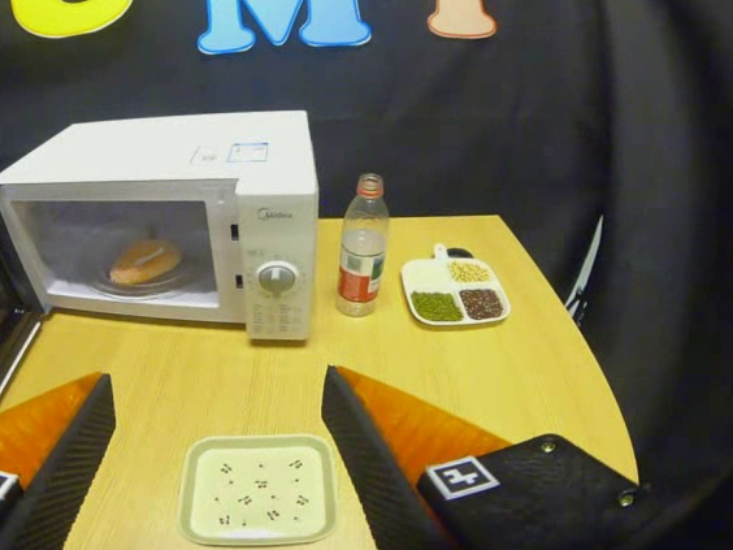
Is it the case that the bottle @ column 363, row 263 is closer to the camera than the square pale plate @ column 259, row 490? No.
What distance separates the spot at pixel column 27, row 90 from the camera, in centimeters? It's roughly 53.3 centimeters from the lens.
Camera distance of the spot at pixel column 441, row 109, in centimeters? Around 76.1 centimeters.
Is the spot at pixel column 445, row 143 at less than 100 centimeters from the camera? Yes.
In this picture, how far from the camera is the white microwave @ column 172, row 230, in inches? Around 23.2 inches.
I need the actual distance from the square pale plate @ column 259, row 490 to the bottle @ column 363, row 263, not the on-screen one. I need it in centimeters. The distance is about 33.0 centimeters.
